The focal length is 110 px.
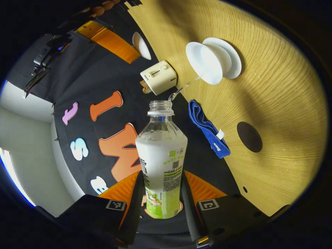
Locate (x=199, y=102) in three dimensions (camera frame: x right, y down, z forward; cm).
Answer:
(15.2, -11.5, 47.9)

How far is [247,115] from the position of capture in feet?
0.68

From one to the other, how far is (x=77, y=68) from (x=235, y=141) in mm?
1047

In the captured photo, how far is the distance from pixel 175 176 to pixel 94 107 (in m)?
0.91

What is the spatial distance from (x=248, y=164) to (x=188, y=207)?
375mm

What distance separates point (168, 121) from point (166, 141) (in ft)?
0.08

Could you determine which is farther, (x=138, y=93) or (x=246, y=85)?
(x=138, y=93)

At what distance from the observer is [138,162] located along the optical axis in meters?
0.62

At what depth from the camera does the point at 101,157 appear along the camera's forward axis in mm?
688

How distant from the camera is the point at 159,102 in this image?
0.11 metres

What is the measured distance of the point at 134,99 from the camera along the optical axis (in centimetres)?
72.1

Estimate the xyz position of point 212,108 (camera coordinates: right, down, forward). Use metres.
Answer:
(0.175, -0.067, 0.382)

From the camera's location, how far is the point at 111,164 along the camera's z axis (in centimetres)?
65.6

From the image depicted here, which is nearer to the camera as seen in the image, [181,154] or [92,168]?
[181,154]

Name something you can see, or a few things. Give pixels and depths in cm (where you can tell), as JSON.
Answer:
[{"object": "water bottle", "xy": [161, 145]}, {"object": "dark coaster", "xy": [249, 137], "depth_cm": 23.5}, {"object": "white teacup", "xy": [209, 64]}]

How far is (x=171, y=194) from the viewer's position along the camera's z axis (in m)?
0.11

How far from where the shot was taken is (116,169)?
63.2 cm

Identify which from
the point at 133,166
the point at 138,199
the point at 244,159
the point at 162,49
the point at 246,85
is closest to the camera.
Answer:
the point at 138,199
